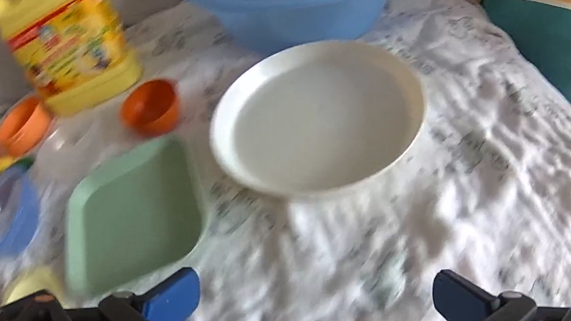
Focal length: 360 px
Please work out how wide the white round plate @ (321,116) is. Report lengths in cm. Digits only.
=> 18.9
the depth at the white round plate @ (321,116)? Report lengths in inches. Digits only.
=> 12.6
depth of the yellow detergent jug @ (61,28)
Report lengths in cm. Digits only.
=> 31.6
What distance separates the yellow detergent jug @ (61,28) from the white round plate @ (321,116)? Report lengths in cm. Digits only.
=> 32.3
